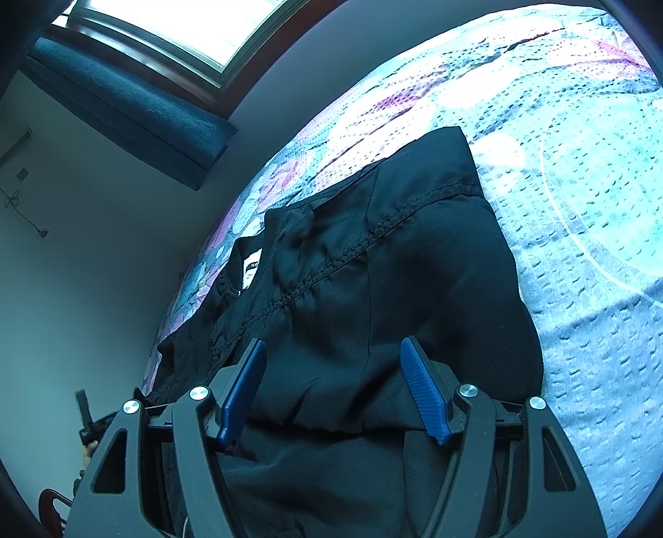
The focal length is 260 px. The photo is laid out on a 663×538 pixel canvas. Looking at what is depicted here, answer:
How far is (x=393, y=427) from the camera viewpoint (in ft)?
0.32

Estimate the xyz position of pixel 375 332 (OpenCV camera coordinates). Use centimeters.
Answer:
(2.1, 2.9, 13.1)

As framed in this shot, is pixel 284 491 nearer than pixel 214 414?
No

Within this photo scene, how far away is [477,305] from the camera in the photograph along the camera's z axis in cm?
9.8

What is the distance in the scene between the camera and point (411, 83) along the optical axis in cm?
25.1

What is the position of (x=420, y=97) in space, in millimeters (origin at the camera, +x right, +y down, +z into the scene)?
(101, -215, 233)

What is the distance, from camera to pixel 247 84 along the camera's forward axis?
56.2cm

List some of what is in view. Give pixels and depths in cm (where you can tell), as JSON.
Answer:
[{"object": "blue blind", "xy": [124, 108]}, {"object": "bedspread", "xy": [580, 206]}, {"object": "white collar label", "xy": [255, 267]}, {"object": "window", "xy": [186, 25]}, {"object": "jacket", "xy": [373, 269], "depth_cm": 14.8}]

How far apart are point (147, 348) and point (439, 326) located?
4.226 ft

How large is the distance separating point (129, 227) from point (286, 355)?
140.1cm

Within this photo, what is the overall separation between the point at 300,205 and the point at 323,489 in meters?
0.29

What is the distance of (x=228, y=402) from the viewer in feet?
0.23

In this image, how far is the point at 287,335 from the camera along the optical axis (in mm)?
177

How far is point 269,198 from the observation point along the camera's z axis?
44.1 cm

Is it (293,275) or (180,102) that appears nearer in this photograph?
(293,275)

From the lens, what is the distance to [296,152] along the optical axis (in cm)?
45.4

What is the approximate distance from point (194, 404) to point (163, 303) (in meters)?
1.32

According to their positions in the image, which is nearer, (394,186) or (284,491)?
(284,491)
